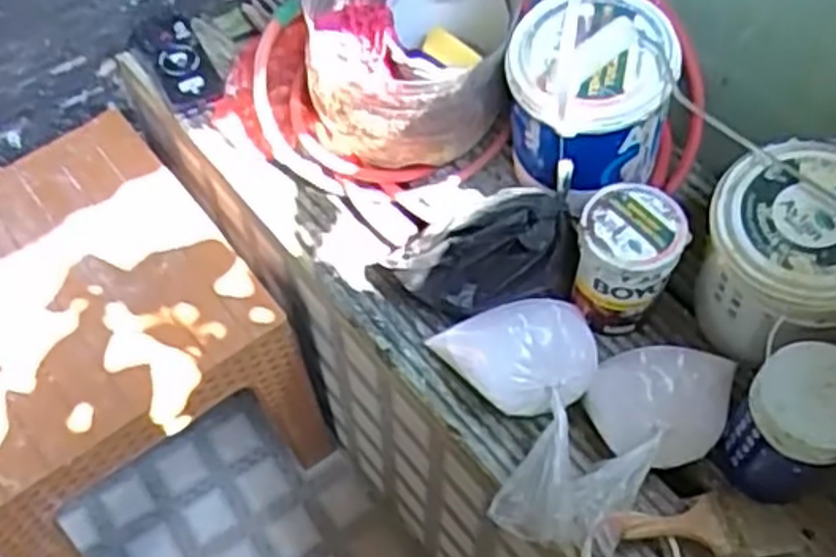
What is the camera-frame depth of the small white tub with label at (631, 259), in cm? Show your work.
Edge pixels: (628, 184), (628, 332)
Real size across the line of sight ≈ 16.4 cm
Size in pixels = 332 - 184 = 148 px
Focal length ≈ 910 px
Distance = focal length * real size / size in pixels = 910 * 16.4 / 148 = 100.8 cm
